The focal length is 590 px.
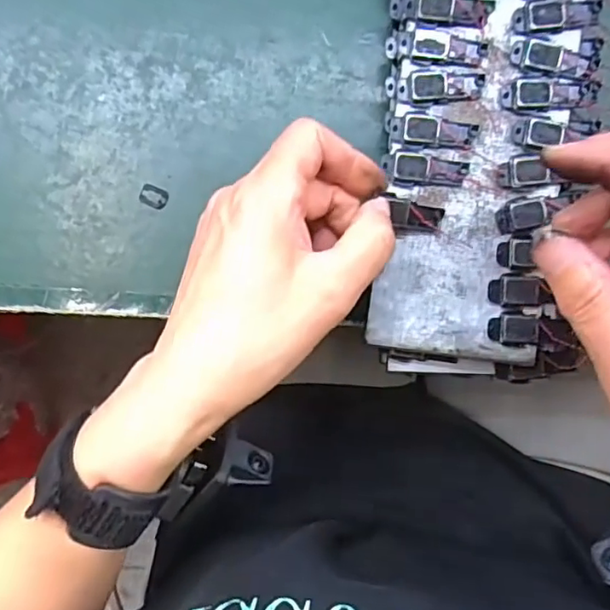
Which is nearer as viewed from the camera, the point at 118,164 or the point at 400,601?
the point at 400,601

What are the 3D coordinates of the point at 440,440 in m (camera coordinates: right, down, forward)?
(0.101, 0.101, 0.441)

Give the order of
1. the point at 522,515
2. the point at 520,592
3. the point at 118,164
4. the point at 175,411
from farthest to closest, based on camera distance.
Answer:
1. the point at 522,515
2. the point at 118,164
3. the point at 520,592
4. the point at 175,411

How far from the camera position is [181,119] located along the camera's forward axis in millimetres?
309

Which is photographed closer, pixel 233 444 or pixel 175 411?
pixel 175 411

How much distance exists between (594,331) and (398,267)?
0.325 ft

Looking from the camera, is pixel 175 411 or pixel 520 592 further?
pixel 520 592

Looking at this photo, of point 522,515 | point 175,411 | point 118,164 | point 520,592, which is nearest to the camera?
point 175,411

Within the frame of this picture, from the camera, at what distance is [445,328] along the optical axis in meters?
0.28

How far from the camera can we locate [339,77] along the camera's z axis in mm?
305

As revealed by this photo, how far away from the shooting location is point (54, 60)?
31.0 centimetres

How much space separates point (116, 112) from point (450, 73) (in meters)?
0.17

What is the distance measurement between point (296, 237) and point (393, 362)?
97 mm

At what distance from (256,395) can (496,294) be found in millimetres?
125

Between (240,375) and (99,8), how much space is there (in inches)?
8.48

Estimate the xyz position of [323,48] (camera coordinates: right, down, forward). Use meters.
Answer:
(0.009, -0.132, 0.306)

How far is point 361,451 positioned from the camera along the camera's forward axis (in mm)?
420

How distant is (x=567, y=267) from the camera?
0.685ft

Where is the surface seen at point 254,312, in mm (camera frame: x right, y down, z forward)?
(-19, 3, 222)

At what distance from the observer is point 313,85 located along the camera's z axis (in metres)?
0.31

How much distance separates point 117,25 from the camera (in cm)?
30.7

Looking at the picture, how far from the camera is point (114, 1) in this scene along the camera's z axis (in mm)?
306

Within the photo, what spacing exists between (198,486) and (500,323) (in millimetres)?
159
